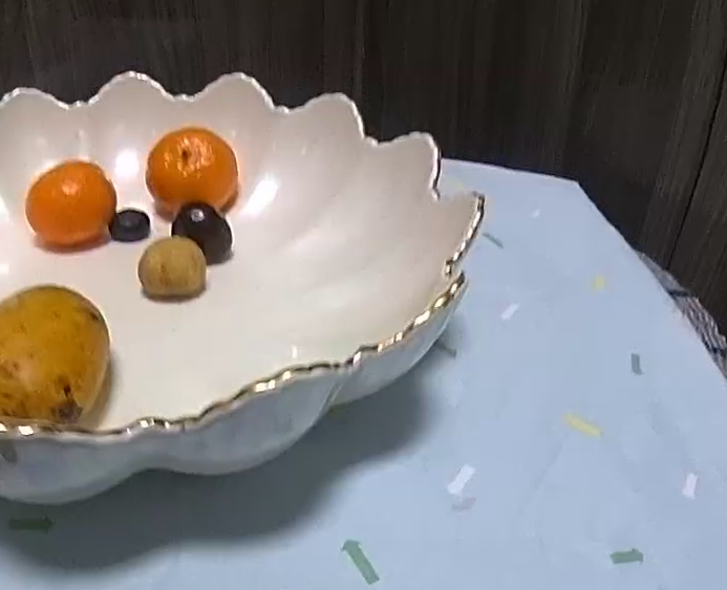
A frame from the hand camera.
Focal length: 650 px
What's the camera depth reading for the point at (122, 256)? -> 29.2 cm
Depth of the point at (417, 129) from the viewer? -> 63.2 cm
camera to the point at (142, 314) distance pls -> 25.6 cm
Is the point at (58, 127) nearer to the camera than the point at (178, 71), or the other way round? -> the point at (58, 127)
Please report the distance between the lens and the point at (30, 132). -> 31.7 cm
